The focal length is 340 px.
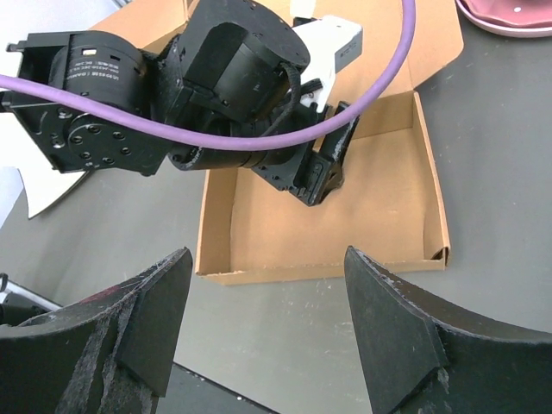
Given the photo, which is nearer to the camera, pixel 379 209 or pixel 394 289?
pixel 394 289

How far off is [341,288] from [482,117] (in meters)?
0.256

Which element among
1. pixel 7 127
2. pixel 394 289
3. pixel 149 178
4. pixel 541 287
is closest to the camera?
pixel 394 289

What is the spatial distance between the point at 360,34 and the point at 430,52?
0.449 ft

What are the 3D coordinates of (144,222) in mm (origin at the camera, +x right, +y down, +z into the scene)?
(-208, 21, 532)

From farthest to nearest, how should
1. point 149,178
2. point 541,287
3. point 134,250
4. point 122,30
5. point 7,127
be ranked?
point 122,30
point 149,178
point 134,250
point 541,287
point 7,127

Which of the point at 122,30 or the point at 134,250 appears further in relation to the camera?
the point at 122,30

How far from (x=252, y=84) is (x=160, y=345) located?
0.151 metres

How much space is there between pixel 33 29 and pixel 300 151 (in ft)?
2.556

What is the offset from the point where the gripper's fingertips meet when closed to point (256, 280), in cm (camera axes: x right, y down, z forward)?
(-1.9, 6.4, 25.5)

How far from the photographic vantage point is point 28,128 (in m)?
0.183

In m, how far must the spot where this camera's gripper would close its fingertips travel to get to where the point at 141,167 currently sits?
0.121

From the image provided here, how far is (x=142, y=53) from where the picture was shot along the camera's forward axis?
225 millimetres

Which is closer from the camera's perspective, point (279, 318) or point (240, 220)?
point (279, 318)

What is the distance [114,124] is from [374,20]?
1.159 ft

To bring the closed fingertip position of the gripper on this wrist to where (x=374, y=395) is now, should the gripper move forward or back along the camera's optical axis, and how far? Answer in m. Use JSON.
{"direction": "back", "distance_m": 0.043}

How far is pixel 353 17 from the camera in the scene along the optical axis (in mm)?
422

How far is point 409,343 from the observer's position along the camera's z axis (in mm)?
81

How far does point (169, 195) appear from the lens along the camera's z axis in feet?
1.749

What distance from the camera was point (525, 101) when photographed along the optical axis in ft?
1.233

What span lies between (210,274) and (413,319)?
34.4 cm

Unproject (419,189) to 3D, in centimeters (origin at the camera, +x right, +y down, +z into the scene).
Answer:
(16.4, -2.4, 38.4)

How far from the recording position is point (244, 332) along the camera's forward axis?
39.9cm

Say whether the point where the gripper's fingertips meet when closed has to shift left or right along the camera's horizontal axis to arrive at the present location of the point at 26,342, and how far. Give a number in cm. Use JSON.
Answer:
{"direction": "left", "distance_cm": 3.4}

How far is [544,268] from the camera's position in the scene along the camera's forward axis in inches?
12.22

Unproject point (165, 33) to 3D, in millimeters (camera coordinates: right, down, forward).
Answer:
(-201, -321, 608)

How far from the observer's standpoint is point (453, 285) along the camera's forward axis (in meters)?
0.334
